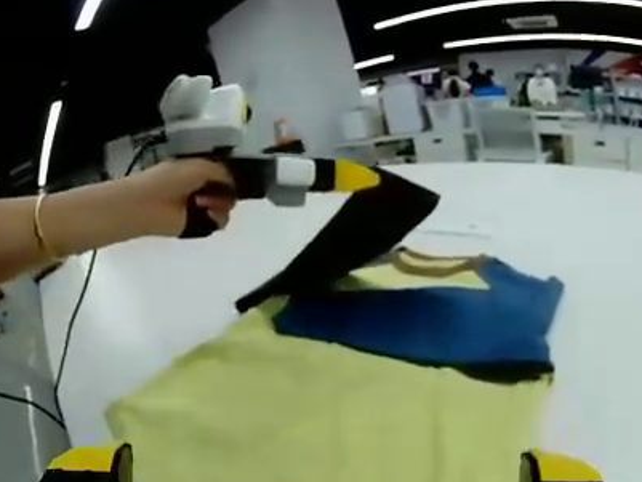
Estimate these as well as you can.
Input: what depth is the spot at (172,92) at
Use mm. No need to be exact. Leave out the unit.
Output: 249
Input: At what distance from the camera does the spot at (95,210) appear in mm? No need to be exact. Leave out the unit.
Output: 225
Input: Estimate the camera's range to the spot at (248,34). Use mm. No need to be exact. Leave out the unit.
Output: 2883
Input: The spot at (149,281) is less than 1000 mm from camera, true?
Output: Yes.
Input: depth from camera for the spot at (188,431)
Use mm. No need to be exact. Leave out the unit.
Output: 246
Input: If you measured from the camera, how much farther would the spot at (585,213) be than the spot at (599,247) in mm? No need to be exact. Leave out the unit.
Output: 112
